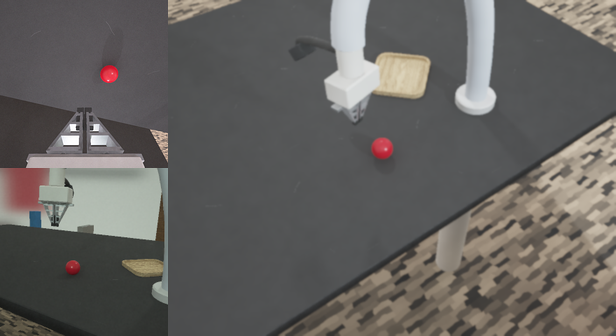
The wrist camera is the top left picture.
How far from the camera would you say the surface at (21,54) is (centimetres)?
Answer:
23.7
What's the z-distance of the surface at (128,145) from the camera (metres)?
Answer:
0.649
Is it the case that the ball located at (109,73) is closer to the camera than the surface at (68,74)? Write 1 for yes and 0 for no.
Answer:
1
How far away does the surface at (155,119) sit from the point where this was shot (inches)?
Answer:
14.4
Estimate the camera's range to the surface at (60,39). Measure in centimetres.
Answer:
21.5
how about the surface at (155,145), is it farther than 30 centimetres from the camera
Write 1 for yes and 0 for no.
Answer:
1
